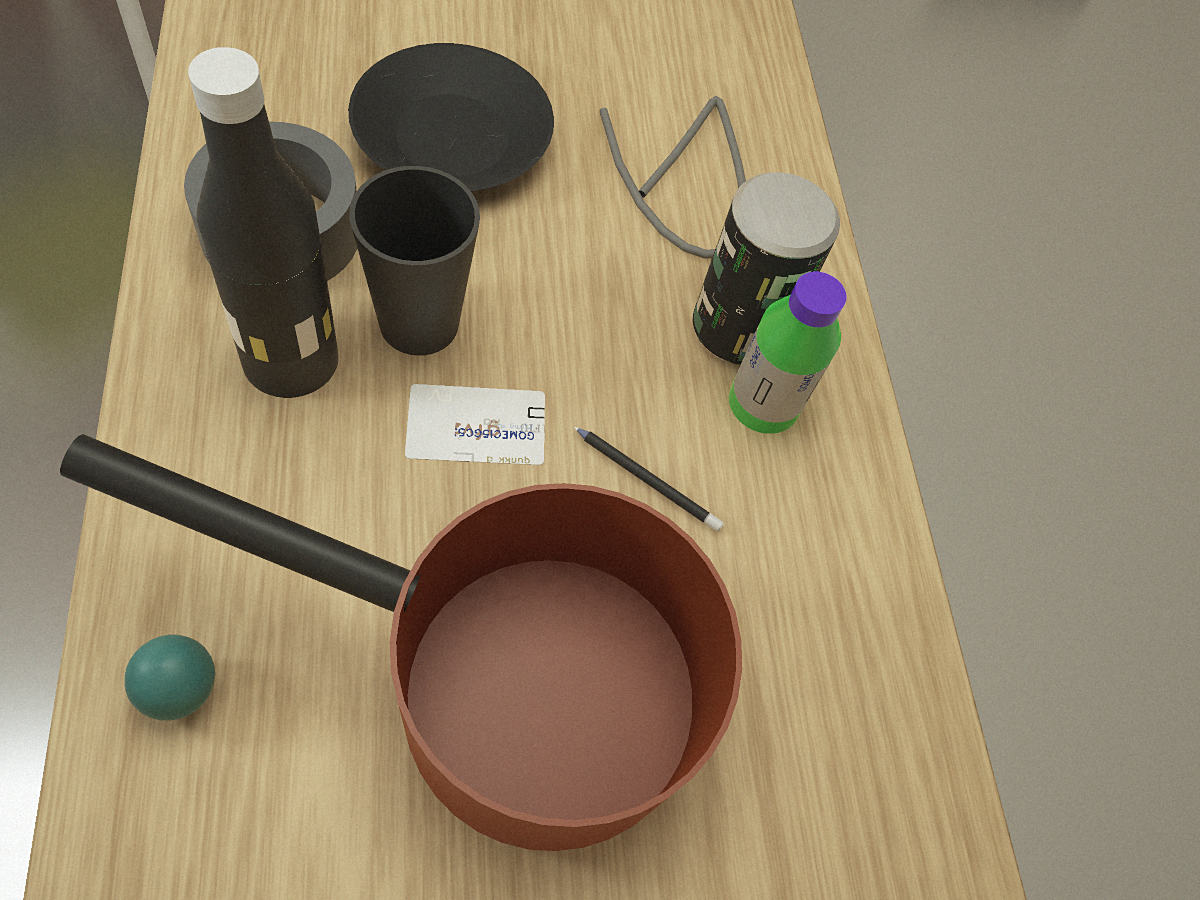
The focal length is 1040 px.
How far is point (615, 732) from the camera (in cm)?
57.2
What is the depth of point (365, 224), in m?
0.616
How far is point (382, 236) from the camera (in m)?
0.641
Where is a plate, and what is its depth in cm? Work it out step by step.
Position in the image: (452, 113)
Edges: (353, 89), (551, 137)
Span in pixels = sqrt((551 - 353)^2 + (137 - 89)^2) = 204 px
Real span: about 14.7 cm
Distance = focal length * real span / span in pixels = 1040 * 14.7 / 204 = 74.9 cm
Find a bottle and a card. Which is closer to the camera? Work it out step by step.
Bottle: pixel (261, 234), depth: about 52.3 cm
Card: pixel (475, 425), depth: about 65.7 cm
Depths: 52.3 < 65.7
Answer: bottle
